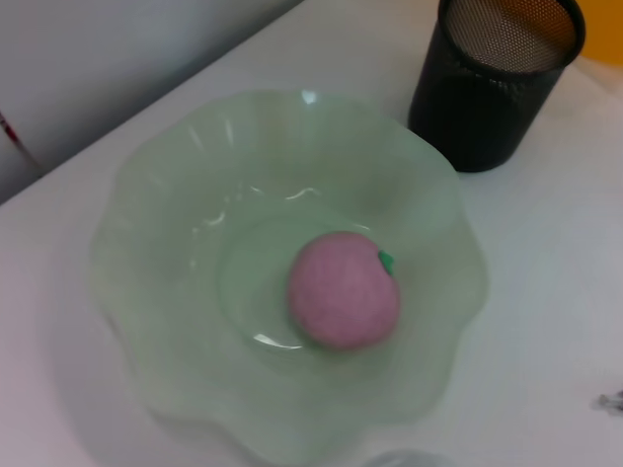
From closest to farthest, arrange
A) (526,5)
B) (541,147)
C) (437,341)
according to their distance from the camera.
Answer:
(437,341) → (526,5) → (541,147)

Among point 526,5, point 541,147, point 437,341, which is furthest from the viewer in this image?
point 541,147

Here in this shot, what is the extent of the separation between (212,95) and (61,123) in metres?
0.105

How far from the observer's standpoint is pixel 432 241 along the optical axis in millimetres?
369

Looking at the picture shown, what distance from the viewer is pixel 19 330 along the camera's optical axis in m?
0.372

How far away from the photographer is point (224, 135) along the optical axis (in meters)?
0.386

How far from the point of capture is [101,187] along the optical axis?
41.5cm

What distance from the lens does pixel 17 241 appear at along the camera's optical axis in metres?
0.396

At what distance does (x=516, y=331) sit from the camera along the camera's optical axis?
0.382 meters

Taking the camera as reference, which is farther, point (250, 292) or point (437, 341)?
point (250, 292)

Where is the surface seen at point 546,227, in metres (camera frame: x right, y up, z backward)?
(0.155, 0.004, -0.413)

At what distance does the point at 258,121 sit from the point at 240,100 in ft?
0.055

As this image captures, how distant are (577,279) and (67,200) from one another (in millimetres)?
335

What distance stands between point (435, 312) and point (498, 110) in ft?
0.409

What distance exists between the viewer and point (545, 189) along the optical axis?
0.426m

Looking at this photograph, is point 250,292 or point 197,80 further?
point 197,80

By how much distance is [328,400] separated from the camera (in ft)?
1.164

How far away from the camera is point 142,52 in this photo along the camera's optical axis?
1.400ft

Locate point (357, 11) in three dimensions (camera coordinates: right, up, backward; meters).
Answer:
(0.036, 0.174, -0.488)

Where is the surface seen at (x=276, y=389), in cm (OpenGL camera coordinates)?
(-2.1, -9.1, -35.9)

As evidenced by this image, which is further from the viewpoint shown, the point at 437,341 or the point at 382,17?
the point at 382,17

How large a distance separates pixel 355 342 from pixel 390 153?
12.1cm

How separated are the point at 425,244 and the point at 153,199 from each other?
166mm
